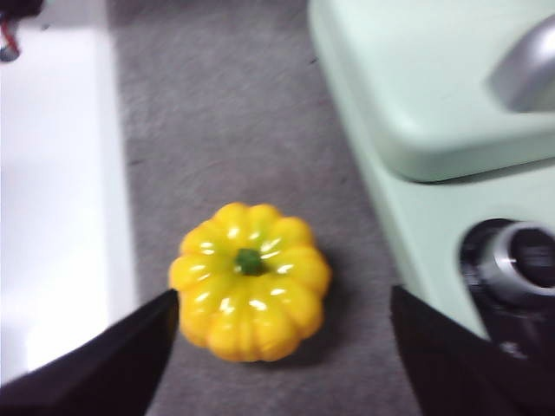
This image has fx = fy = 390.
[request] How much do the fingers need to go left or right to get in line with the knob near <517, 259>? Answer in mm.
[reply] My estimate is 96 mm right.
[request] How much do the fingers need to go left or right to get in line with the lid near <421, 62>? Answer in mm.
[reply] My estimate is 67 mm right.
[request] Homework: in the wrist camera image, how far above or below the gripper axis is the lid near <421, 62>? Answer in mm.
[reply] Looks like 68 mm up.
[request] How far in front of the tool tip does the knob near <517, 259> sit along the tool axis, ignoring sideways offset? Answer in mm.
[reply] 40 mm from the fingertips.
[request] How far ahead along the tool axis is the lid near <421, 62> from the TCP? Answer in mm.
[reply] Something like 103 mm.
